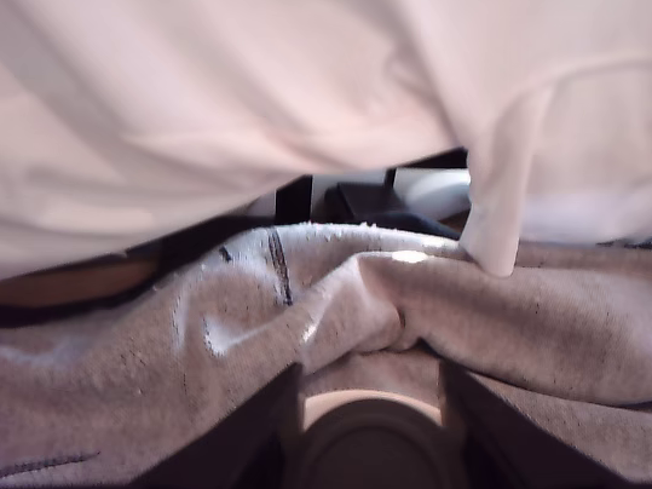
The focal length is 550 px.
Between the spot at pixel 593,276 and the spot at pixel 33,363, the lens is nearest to the spot at pixel 33,363.
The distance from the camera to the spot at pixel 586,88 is 10.0 in.
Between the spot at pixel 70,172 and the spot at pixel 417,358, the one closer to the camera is the spot at pixel 70,172.
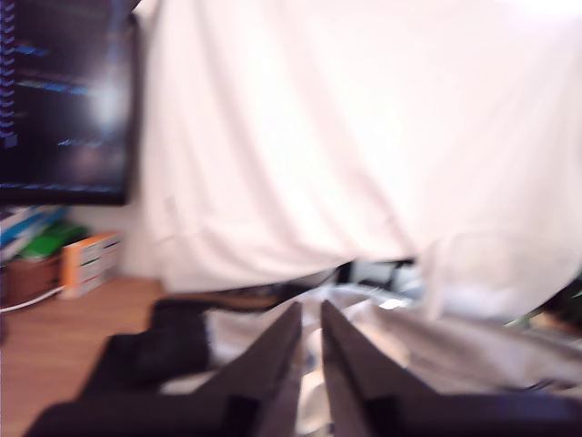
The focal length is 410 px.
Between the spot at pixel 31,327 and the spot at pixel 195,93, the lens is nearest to the spot at pixel 31,327.
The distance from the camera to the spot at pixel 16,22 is 16.0 in.
